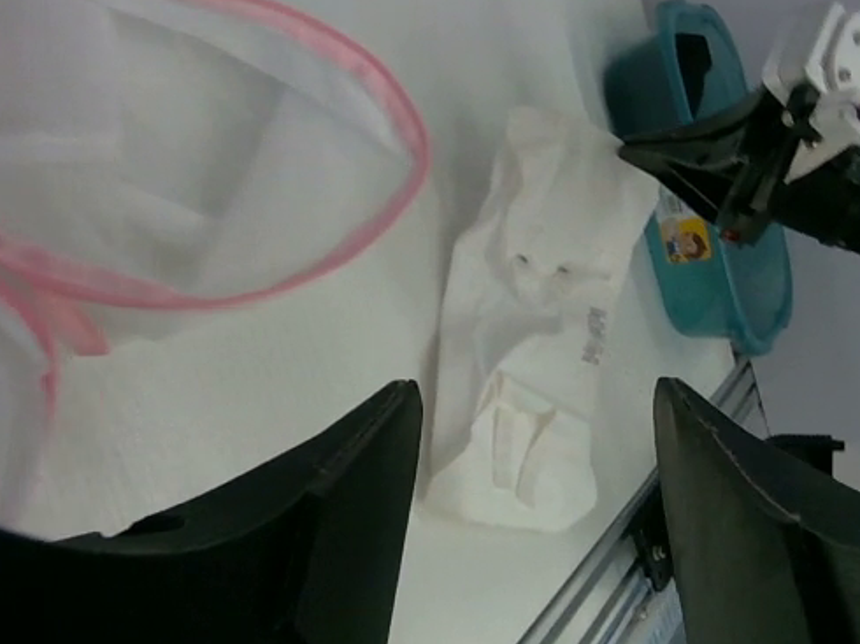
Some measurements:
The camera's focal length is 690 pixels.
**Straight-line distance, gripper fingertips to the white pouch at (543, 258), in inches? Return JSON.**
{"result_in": 12.9}

